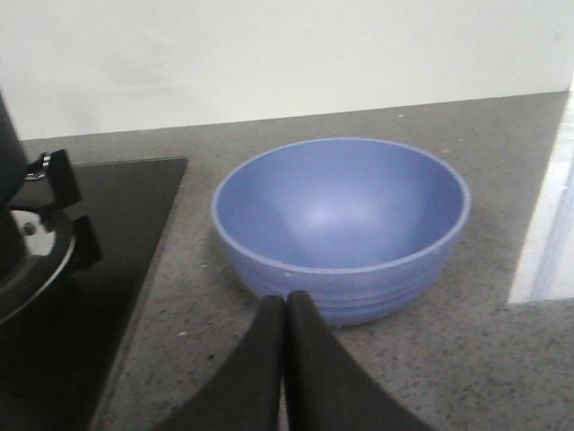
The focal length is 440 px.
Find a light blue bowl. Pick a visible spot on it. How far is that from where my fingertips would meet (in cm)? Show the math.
Where the fingertips would meet: at (293, 325), depth: about 11.7 cm
Light blue bowl: at (353, 222), depth: about 33.2 cm
Forward = object depth - fingertip depth = 33.2 - 11.7 = 21.5 cm
Right of the fingertips: about 4.7 cm
Down from the fingertips: about -2.0 cm
Straight-line distance = sqrt(forward^2 + right^2 + down^2) = sqrt(21.5^2 + 4.7^2 + (-2.0)^2) = 22.1 cm
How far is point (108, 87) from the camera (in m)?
0.543
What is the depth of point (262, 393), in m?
0.070
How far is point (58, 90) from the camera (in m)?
0.537
